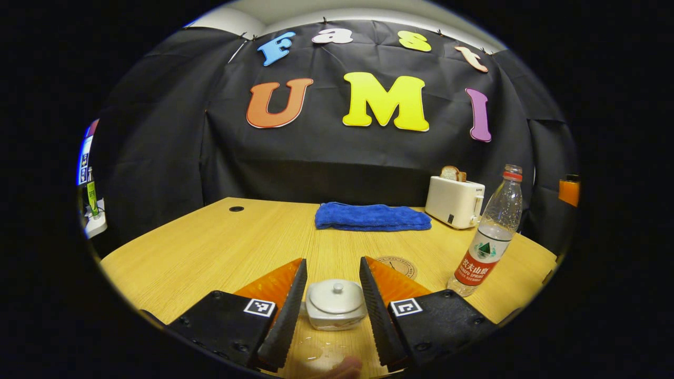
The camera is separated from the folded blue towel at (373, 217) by 42 cm.
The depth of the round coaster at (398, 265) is 26 cm.
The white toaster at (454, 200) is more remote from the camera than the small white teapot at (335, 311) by 30 cm.
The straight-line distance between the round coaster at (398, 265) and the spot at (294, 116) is 65 cm.
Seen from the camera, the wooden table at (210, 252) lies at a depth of 24 cm.
